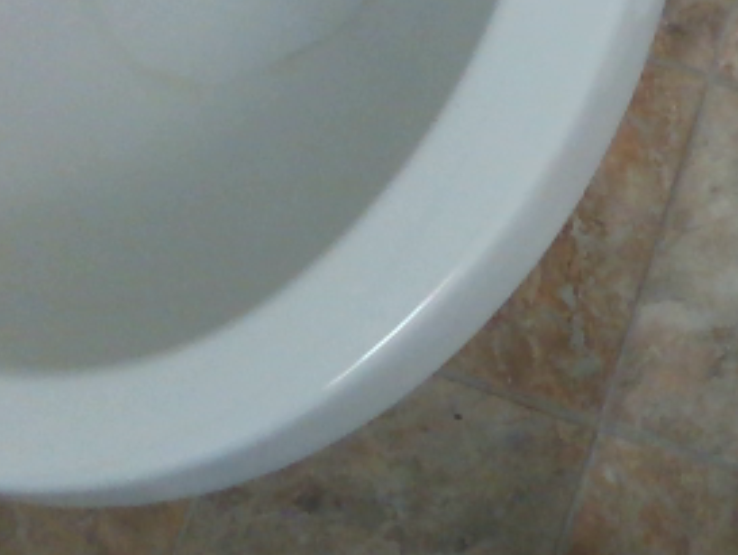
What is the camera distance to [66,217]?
656mm

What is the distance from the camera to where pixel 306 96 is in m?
0.670

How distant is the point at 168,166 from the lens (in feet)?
2.218

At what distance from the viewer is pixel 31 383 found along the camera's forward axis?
54.5 centimetres

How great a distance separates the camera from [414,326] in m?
0.519

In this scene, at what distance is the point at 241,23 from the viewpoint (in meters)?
0.712

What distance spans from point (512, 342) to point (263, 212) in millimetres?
292

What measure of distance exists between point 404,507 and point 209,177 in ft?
0.978

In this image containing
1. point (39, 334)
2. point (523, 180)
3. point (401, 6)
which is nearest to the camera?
point (523, 180)

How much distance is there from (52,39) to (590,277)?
0.328 m

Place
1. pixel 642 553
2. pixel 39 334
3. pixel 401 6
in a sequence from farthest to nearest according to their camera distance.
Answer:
pixel 642 553 > pixel 401 6 > pixel 39 334

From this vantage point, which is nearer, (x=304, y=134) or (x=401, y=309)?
(x=401, y=309)

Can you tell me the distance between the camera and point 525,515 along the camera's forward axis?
88.7 cm

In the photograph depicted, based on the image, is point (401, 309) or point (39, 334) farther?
point (39, 334)

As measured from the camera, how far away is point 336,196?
610 millimetres

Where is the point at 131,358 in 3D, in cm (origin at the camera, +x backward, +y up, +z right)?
(-54.5, -2.6, -7.7)

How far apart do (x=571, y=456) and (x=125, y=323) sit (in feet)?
1.179

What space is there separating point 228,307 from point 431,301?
0.084 m

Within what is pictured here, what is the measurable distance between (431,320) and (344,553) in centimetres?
40.3

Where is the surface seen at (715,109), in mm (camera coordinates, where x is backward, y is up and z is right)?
(-876, 91, 188)

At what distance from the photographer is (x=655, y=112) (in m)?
0.880

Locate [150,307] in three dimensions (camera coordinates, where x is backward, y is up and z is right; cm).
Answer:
(-60.2, -1.1, -7.9)

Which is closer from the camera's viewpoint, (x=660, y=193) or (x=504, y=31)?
(x=504, y=31)
